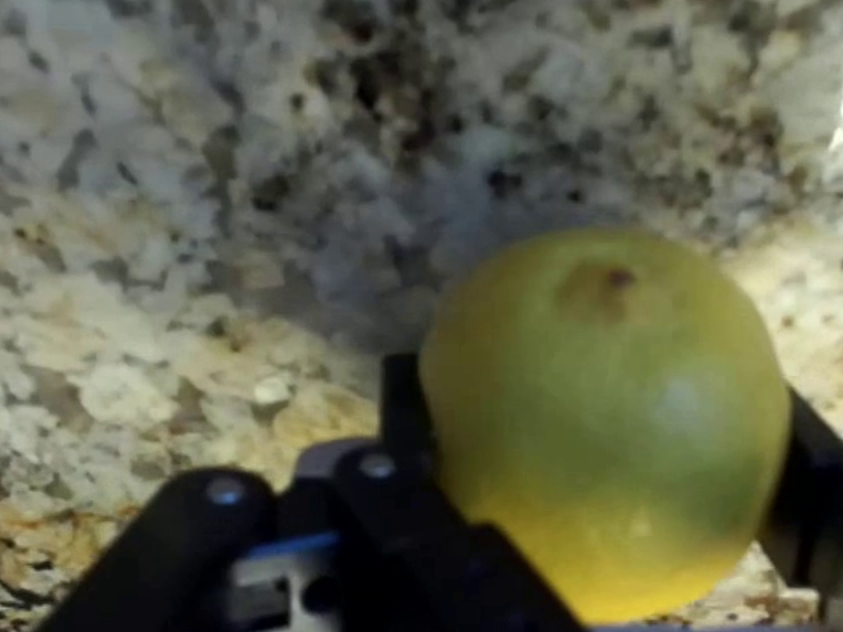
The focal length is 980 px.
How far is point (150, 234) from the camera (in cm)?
16.8
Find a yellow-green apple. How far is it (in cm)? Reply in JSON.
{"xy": [607, 427], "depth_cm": 12.5}
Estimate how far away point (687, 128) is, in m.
0.152
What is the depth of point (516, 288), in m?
0.137
